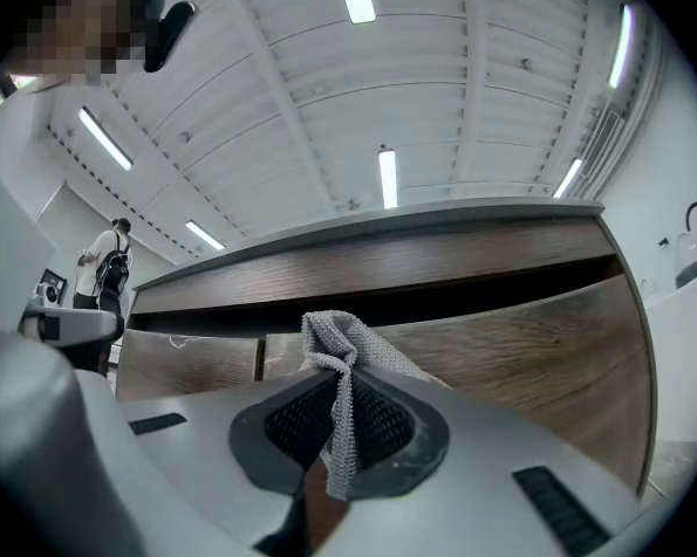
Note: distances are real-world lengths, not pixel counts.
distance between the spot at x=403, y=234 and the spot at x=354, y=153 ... 2309 millimetres
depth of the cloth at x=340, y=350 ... 100 millimetres
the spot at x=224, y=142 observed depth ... 1532 millimetres
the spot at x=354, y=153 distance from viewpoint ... 1892 millimetres
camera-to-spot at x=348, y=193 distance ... 2439 millimetres
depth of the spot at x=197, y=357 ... 127 millimetres
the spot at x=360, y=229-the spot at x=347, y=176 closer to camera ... The spot at x=360, y=229
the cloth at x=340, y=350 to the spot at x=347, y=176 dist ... 2521 millimetres
